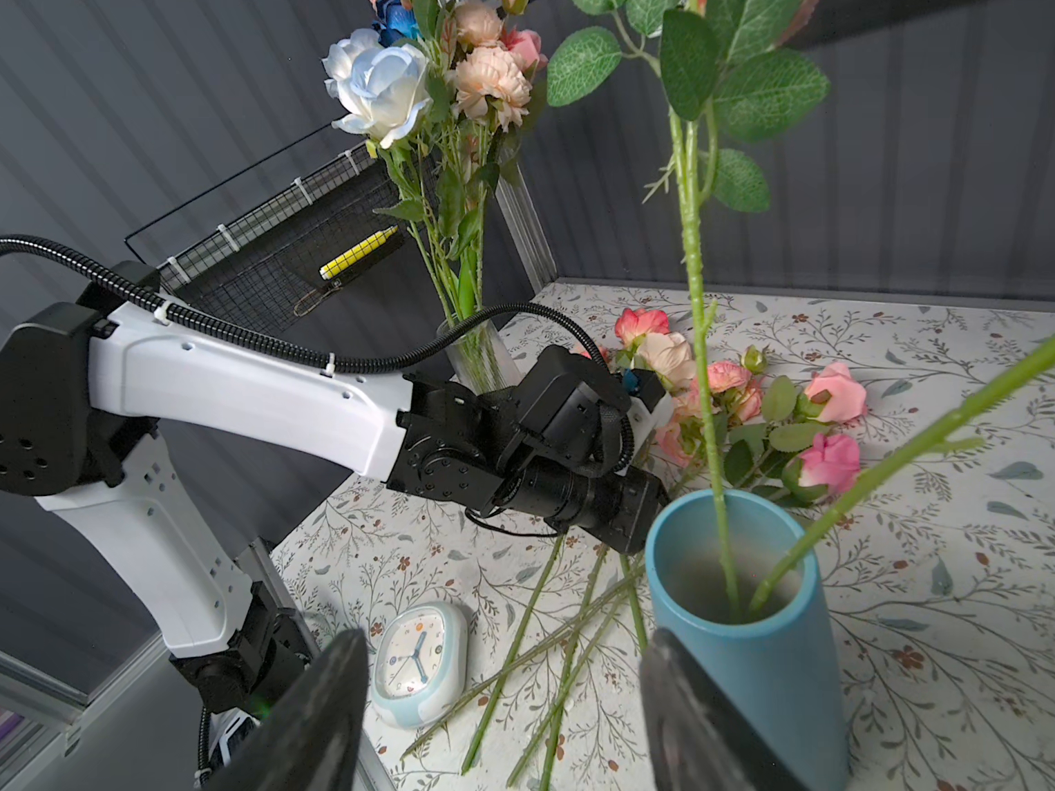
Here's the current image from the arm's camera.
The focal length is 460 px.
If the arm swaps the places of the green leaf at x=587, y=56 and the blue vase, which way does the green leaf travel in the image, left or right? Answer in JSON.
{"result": "right"}
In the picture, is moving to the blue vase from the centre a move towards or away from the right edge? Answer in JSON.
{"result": "towards"}
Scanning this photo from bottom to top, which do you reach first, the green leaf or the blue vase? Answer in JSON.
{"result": "the blue vase"}
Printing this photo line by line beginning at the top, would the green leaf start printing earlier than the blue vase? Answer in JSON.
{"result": "yes"}
